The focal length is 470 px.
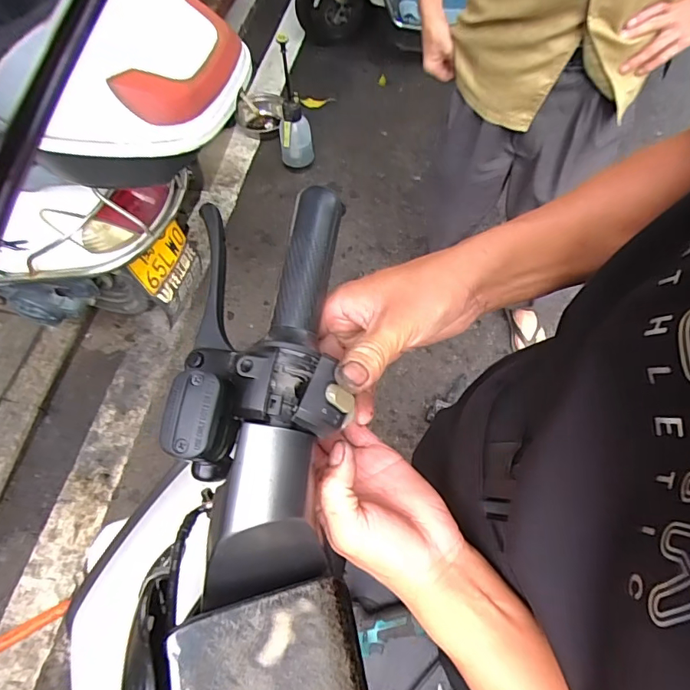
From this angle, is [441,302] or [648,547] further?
[441,302]

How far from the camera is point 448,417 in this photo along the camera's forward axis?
32.33 inches

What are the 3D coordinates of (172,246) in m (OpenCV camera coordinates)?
(-0.469, -0.268, 1.271)

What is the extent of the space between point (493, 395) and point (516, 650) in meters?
0.164

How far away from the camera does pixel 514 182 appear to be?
1.029m

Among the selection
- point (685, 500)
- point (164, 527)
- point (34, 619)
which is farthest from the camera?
point (34, 619)

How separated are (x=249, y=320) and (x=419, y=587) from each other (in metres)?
1.345

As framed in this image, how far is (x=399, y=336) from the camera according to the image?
0.959ft

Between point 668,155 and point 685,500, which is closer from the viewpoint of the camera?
point 685,500

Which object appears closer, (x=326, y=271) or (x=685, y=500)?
(x=685, y=500)

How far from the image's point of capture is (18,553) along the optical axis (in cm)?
122.4

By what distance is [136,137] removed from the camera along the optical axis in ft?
2.312

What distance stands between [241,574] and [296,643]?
0.173ft

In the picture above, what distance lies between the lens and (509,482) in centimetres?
30.2

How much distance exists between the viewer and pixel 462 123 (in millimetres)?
921

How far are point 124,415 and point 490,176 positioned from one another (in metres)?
1.197

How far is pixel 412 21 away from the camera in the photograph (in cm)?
190.4

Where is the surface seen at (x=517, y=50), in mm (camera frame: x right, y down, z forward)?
(287, -489, 774)

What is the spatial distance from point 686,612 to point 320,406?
0.607ft

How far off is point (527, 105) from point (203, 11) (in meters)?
0.576

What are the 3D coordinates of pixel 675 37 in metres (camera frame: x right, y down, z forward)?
(0.535, -0.496, 0.755)

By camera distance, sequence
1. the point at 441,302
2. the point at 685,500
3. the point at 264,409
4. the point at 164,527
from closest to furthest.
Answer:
the point at 685,500, the point at 264,409, the point at 441,302, the point at 164,527

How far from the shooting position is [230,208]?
1779 mm
